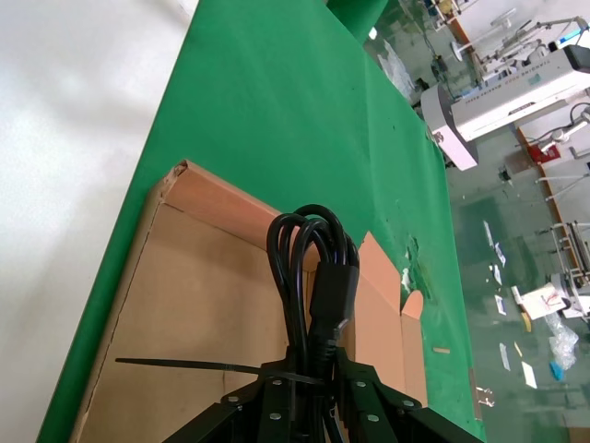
From the lens, pixel <475, 16> is about 459.5 centimetres away.
From pixel <475, 16> to pixel <394, 52> it is 229.3 centimetres.
Pixel <547, 218> and pixel <338, 77> sit about 608.8 centimetres from each other.
The range from the camera to pixel <394, 52> is 320.7 centimetres.
The depth offset of pixel <393, 340> relative to pixel <111, 300> is 18.7 centimetres.
The estimated depth of pixel <547, 218> from the camera is 538.5 centimetres.
